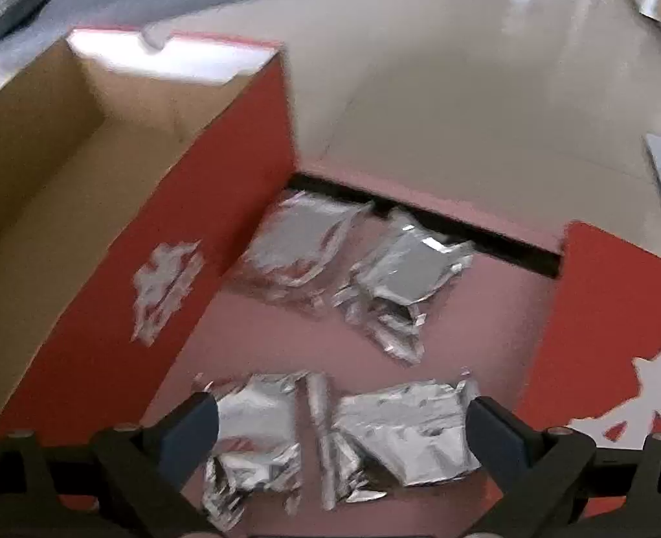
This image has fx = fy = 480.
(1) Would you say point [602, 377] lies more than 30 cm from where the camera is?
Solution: No.
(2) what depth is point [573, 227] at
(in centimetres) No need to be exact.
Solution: 30 cm.
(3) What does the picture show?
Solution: A gripper reaches over a pink surface where four shiny silver packets lie between red cardboard boxes.
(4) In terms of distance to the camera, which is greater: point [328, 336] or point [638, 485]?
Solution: Point [328, 336].
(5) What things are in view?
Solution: There are four silver foil packets, an open red box, another red box or panel, a pink surface, a pale floor and two dark gripper fingers.
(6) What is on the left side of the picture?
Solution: It is an open cardboard box with red outer sides and a brown inside.
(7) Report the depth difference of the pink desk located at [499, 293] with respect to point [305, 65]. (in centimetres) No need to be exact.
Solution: -59 cm.
